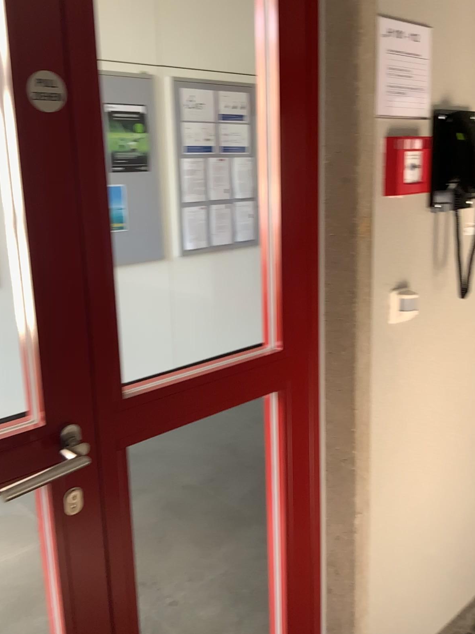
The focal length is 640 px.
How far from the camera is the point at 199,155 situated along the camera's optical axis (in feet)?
14.9

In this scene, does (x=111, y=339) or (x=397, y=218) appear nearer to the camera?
(x=111, y=339)

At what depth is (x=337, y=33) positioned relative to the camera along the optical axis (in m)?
1.32

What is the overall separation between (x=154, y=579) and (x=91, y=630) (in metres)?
1.31

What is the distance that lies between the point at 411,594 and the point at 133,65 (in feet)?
11.3

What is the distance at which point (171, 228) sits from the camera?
448 cm

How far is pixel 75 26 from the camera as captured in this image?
97cm

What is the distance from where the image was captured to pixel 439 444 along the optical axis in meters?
1.91

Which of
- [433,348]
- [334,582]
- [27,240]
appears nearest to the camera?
[27,240]

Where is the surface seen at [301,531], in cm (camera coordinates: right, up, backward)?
(15, -52, -157)

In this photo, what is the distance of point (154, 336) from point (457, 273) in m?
2.98

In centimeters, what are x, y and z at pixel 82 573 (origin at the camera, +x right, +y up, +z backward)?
(-27, -45, -113)

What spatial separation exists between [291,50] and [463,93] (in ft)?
2.09

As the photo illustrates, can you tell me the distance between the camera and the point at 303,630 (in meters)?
1.62

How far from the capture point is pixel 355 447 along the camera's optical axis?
1537 millimetres

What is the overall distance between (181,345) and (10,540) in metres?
2.24

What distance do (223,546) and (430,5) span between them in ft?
6.69

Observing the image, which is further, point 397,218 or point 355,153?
point 397,218

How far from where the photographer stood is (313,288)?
4.80 feet

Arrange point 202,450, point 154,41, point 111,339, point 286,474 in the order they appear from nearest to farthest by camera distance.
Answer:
point 111,339 < point 286,474 < point 202,450 < point 154,41

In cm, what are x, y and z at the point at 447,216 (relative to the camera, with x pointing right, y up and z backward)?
(57, 27, -174)

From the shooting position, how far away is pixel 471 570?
2.21 m

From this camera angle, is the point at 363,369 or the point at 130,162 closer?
the point at 363,369
